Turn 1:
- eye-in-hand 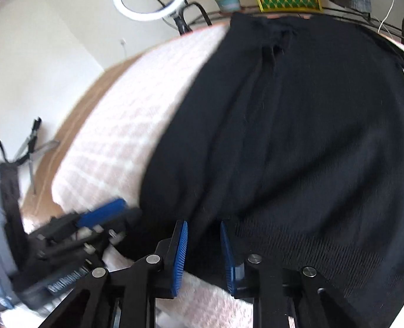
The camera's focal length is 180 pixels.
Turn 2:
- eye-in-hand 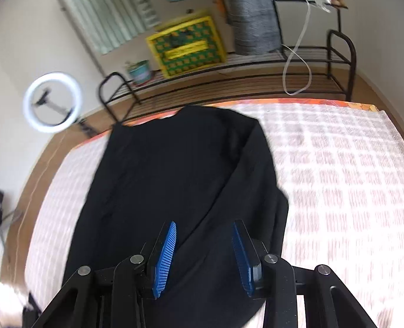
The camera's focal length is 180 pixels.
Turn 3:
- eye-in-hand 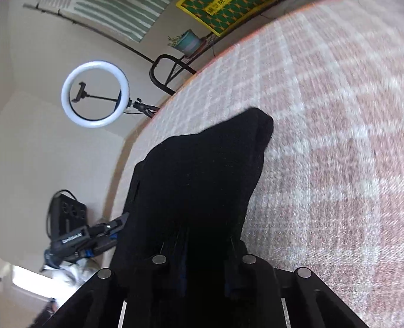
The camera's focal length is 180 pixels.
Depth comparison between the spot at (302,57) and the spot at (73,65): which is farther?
The spot at (73,65).
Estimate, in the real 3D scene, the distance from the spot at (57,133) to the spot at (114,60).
149.5 cm.
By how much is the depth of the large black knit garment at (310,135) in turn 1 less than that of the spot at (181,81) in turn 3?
126.6 cm.
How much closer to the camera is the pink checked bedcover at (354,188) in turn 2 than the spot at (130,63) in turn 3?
110.9 cm.
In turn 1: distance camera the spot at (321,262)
10.0 cm.
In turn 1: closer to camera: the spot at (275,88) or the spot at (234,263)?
The spot at (234,263).
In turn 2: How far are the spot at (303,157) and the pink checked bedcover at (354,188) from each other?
9.9 cm.
